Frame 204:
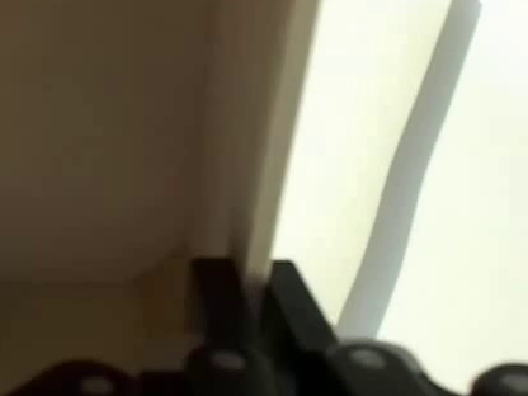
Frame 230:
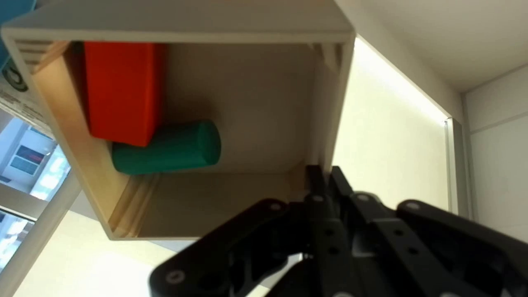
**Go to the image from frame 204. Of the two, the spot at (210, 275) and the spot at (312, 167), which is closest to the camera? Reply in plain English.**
The closer one is the spot at (210, 275).

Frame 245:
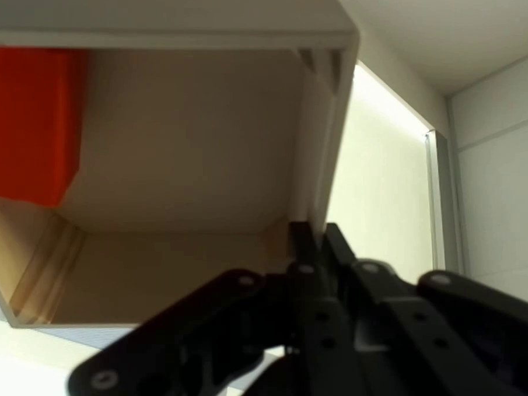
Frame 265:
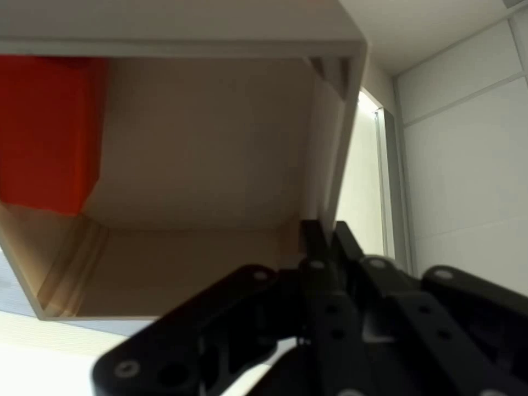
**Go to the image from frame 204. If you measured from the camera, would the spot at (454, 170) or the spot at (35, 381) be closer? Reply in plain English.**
I'd say the spot at (35, 381).

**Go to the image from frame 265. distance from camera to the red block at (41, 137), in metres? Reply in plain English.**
It's 0.144 metres away.

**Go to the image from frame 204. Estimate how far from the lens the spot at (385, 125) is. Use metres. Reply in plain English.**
1.245 metres from the camera.

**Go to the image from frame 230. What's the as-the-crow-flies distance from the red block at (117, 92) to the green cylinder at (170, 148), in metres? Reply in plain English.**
About 0.043 metres.

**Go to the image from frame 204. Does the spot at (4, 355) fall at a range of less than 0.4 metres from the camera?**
Yes.

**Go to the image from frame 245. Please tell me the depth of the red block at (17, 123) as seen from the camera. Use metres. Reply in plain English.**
It's roughly 0.147 metres from the lens.

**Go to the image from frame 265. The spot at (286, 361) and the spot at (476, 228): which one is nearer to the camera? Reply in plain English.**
The closer one is the spot at (286, 361).

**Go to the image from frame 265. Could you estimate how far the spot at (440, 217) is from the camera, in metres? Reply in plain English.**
The camera is 1.585 metres from the spot at (440, 217).

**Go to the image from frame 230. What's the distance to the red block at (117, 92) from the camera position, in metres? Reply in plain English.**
0.158 metres or so.

